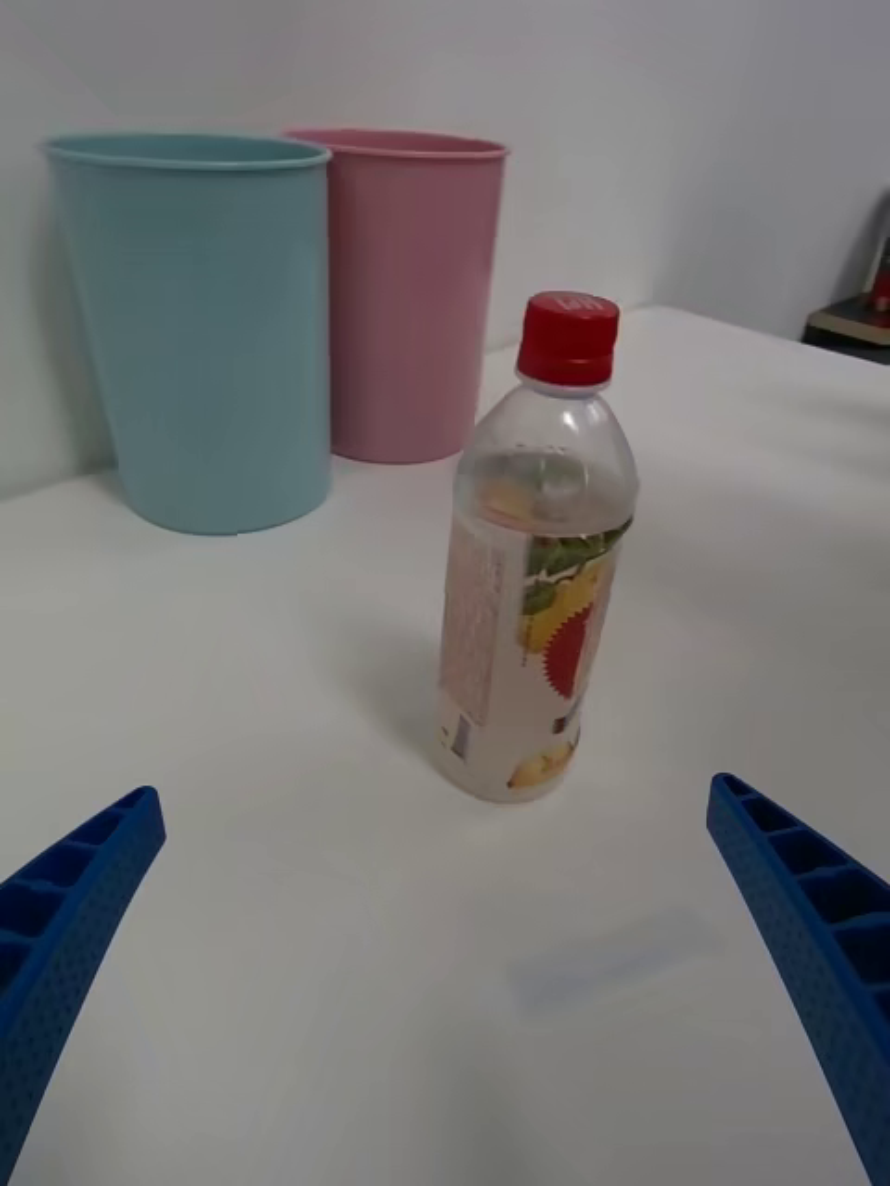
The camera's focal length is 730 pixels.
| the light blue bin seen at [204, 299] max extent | 265 mm. |
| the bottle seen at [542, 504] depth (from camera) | 243 mm. |
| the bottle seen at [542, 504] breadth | 61 mm. |
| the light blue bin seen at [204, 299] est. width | 143 mm. |
